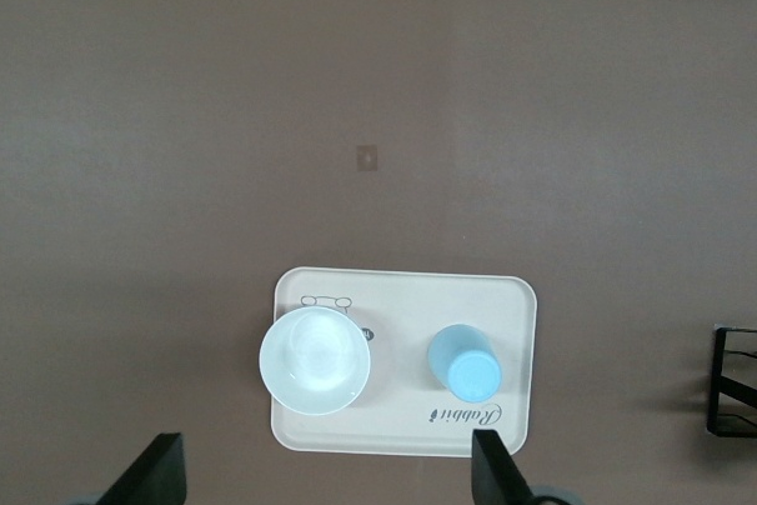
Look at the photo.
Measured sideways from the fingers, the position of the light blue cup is 11.5 cm to the right.
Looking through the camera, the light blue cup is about 49.4 cm away.
